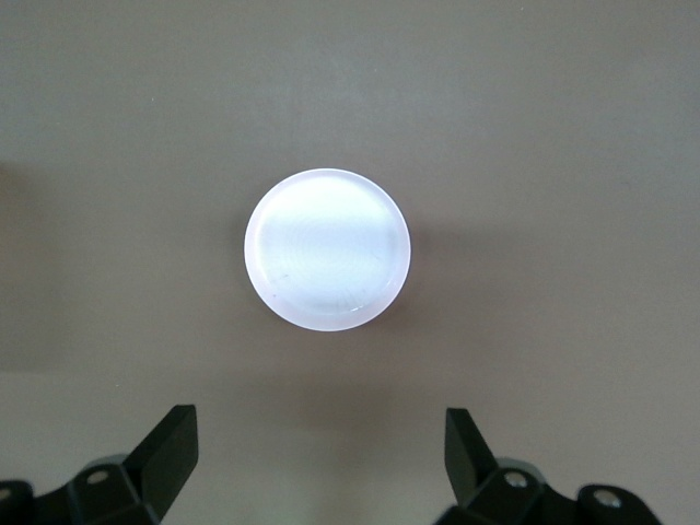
At what distance from the camera does the surface at (426, 155) appear, in inches? Leave out the unit.
Answer:
18.3
Please tell me the depth of the surface at (378, 109) as seen from the camera. (Unit: inches) Leave out the unit.
Answer:
17.9
I'd like the distance from the camera to the surface at (331, 177). (Unit: inches) Leave out the unit.
Answer:
18.3
please estimate depth for the surface at (596, 435)
(Unit: inches) Leave out the unit.
Answer:
21.4
